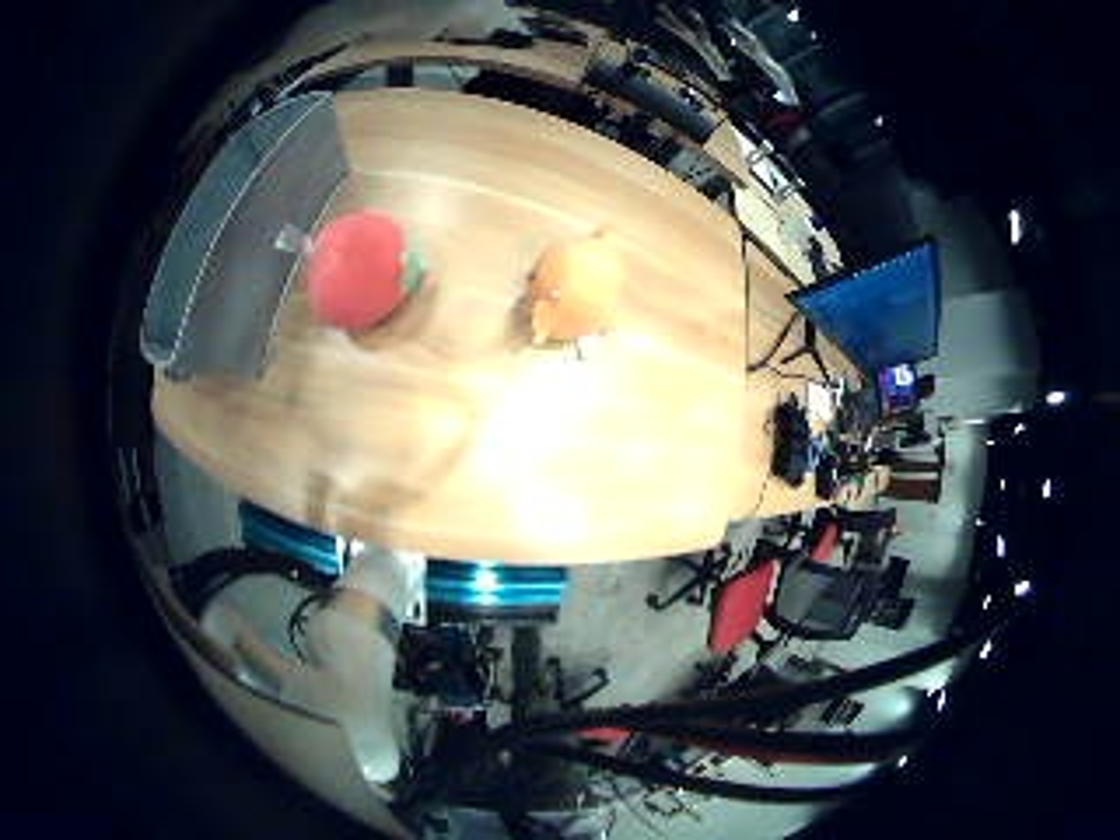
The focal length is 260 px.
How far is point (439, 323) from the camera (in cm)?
28.2
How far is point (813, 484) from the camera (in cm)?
69.4
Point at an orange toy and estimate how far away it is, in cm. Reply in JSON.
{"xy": [579, 278], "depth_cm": 22.9}
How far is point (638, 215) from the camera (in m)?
0.419
